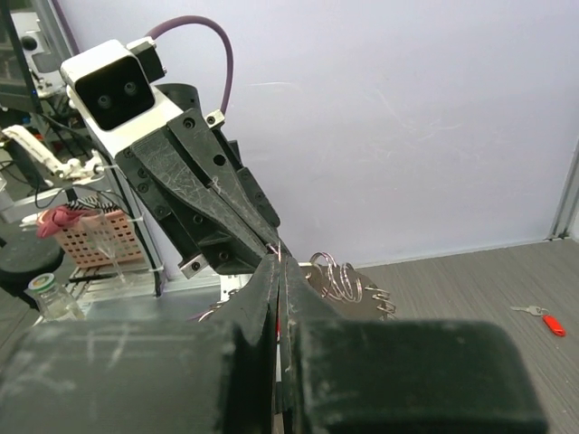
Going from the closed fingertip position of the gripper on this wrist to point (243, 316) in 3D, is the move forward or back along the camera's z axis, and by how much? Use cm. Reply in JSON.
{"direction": "back", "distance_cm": 6.5}

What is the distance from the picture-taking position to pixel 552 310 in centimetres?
67.7

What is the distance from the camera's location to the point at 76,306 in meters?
0.769

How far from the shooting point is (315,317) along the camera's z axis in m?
0.083

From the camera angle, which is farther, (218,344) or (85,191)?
(85,191)

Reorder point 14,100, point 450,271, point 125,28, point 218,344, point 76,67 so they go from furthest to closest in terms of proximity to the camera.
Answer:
point 450,271
point 125,28
point 14,100
point 76,67
point 218,344

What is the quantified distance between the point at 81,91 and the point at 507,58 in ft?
2.507

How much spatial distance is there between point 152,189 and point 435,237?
32.43 inches

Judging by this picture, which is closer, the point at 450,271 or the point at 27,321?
the point at 450,271

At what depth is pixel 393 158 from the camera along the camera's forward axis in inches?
30.94

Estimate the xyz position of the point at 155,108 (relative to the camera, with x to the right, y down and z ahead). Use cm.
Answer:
(-8.9, -7.8, 24.3)

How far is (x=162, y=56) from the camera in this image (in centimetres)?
65.1

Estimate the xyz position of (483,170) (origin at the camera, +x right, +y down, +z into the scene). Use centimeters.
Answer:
(45.5, -11.6, 80.6)

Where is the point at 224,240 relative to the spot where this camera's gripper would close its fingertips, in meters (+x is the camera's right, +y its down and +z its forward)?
(-0.036, -0.006, 0.077)

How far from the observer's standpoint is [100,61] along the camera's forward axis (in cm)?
20.8

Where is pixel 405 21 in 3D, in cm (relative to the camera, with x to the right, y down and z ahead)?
(22.1, -36.5, 64.3)

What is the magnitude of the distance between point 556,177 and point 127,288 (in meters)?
1.082

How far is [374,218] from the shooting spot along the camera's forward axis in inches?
34.11

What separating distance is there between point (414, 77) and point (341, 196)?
292 millimetres

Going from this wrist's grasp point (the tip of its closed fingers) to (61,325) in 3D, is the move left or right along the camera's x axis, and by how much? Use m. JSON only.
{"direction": "left", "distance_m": 0.020}

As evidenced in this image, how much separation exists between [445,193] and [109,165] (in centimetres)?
74.8

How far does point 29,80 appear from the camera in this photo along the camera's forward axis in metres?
0.539

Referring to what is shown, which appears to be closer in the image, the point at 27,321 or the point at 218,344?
the point at 218,344

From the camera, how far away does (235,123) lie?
28.89 inches

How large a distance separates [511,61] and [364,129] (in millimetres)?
306

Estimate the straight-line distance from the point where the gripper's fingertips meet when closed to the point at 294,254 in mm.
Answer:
775

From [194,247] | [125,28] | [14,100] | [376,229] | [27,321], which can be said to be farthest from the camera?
[27,321]
